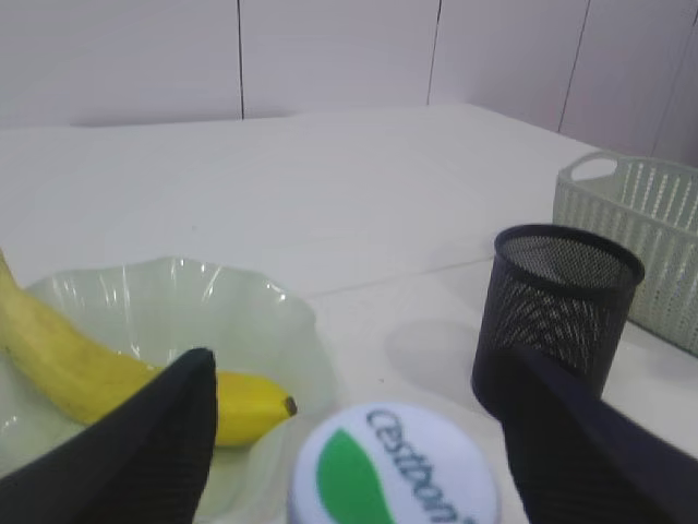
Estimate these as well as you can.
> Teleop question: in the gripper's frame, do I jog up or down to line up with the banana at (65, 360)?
down
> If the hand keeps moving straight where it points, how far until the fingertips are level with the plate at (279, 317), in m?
0.206 meters
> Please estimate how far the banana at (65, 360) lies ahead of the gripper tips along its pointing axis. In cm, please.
15.5 centimeters
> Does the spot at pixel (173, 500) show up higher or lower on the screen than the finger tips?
lower
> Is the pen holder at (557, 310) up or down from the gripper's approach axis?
down
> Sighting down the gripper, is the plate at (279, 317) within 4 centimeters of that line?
no
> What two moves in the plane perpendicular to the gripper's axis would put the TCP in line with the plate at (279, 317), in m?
left: 0.049 meters, down: 0.096 meters
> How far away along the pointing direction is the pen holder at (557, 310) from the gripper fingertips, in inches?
6.3 inches
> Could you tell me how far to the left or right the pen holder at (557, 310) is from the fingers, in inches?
right: 4.3 inches
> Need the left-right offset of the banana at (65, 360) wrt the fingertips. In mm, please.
left: 160 millimeters
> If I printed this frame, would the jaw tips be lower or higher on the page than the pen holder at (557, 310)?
lower
